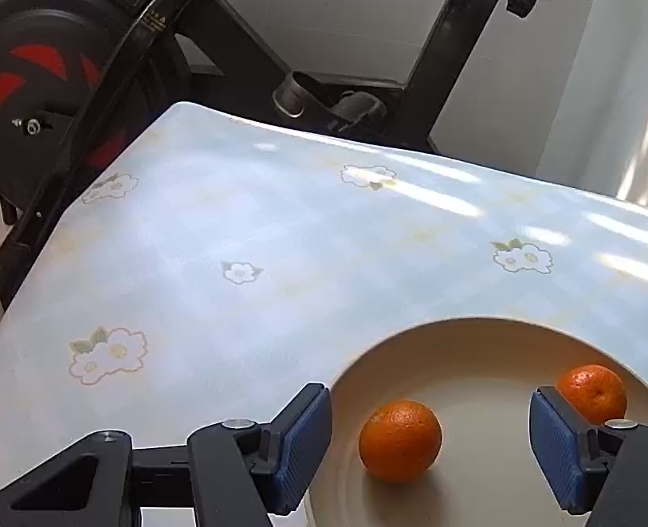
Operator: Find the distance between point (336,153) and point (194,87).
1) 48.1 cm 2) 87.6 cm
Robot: 1
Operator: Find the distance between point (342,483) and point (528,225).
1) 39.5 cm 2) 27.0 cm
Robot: 2
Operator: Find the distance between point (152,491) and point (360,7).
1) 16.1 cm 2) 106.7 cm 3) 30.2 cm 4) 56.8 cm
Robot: 2
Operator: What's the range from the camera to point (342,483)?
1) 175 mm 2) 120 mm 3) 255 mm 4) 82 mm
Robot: 3
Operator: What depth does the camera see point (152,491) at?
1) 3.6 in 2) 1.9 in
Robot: 1
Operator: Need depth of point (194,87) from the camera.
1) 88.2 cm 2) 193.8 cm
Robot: 1
